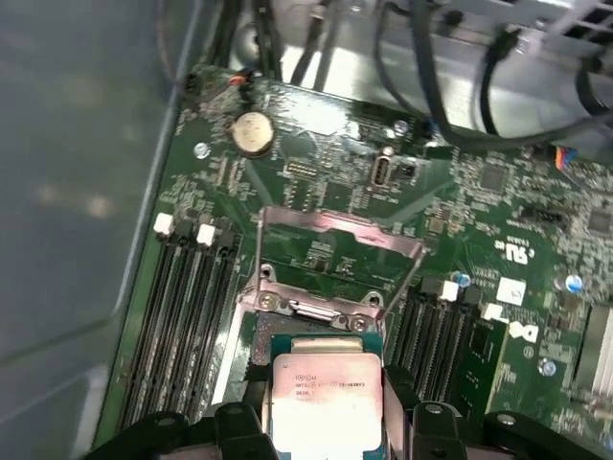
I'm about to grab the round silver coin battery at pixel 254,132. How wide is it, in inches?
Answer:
Approximately 0.8 in.
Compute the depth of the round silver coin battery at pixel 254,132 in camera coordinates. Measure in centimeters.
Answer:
Approximately 18.7 cm.
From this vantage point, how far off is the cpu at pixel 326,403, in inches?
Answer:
Approximately 5.8 in.
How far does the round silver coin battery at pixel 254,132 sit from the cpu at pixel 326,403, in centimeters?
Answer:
Approximately 12.7 cm.
